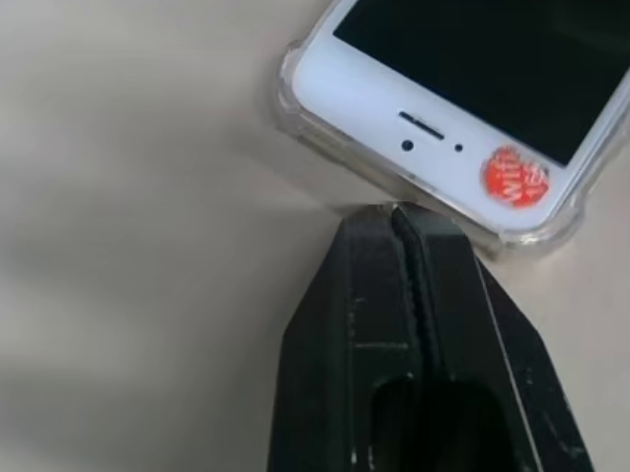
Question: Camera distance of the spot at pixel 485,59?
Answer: 10.1 cm

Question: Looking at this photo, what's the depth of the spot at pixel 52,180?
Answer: 11.1 cm

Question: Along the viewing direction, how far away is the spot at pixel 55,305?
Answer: 10.5 cm

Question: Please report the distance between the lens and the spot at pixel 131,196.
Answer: 10.8 cm

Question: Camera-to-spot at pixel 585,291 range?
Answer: 9.7 cm

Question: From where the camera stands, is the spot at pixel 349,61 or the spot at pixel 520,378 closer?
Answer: the spot at pixel 520,378

